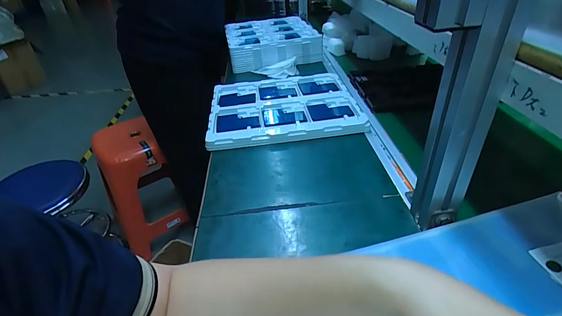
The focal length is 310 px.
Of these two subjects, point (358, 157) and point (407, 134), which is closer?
point (358, 157)

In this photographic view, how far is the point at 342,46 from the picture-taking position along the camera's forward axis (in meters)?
1.010

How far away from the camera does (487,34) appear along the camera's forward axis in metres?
0.267

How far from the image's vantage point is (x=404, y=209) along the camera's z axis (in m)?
0.433

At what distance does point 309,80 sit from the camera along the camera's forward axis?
78.1cm

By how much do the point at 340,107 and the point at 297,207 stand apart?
307mm

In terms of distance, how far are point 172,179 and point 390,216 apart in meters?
1.287

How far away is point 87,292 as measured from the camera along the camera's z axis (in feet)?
0.662

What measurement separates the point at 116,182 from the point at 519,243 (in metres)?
1.162

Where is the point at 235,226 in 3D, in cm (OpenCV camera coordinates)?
(-6.3, 9.5, 43.1)

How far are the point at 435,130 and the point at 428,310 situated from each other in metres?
0.238

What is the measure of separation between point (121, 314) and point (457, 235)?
330mm

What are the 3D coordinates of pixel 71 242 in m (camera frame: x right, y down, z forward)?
(-0.144, 0.058, 0.212)

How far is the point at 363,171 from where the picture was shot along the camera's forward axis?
1.636ft

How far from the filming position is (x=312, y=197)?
1.515ft

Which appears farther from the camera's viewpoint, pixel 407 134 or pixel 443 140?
pixel 407 134

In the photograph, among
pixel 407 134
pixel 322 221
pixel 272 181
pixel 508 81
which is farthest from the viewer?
pixel 407 134

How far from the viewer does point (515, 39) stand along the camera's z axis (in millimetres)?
268

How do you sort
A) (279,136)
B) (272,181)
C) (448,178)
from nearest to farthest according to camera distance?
(448,178) → (272,181) → (279,136)

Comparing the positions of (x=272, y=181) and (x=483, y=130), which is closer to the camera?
(x=483, y=130)

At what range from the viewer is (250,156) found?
1.875 ft

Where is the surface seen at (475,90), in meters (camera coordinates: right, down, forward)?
(0.188, -0.065, 0.300)

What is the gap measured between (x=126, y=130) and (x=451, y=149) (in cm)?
117.7
